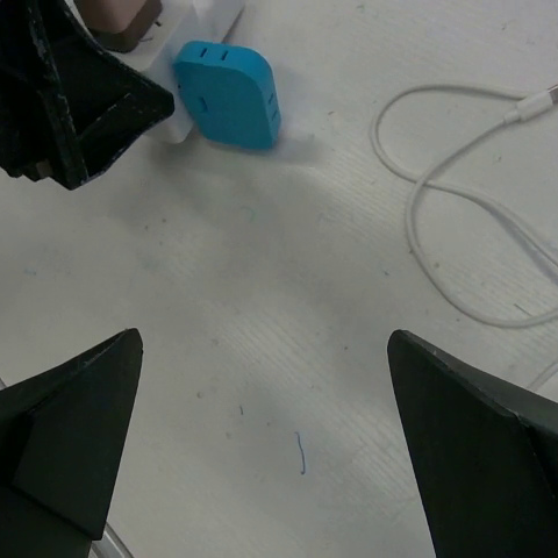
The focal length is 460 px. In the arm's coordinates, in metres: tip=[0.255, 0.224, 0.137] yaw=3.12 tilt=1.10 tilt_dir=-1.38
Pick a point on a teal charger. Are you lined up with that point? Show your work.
Teal charger: at (227, 81)
Where the gripper would land if lowered straight down: (349, 353)
Error right in the picture ≈ -0.047 m
Error up in the picture ≈ 0.143 m
Picture right, in the arm's axes = (cos(yaw), sin(yaw)) = (cos(3.12), sin(3.12)) = (-1.000, 0.022)
Picture up, in the arm's axes = (-sin(yaw), cos(yaw)) = (-0.022, -1.000)
Move = error right * picture right + error up * picture up = -0.047 * (-1.000, 0.022) + 0.143 * (-0.022, -1.000) = (0.044, -0.144) m
New position = tip + move = (0.255, 0.224) + (0.044, -0.144) = (0.299, 0.080) m
Length of the move = sqrt(0.044^2 + (-0.144)^2) = 0.151 m
Lined up (within 0.02 m)? 0.151 >= 0.02, so no
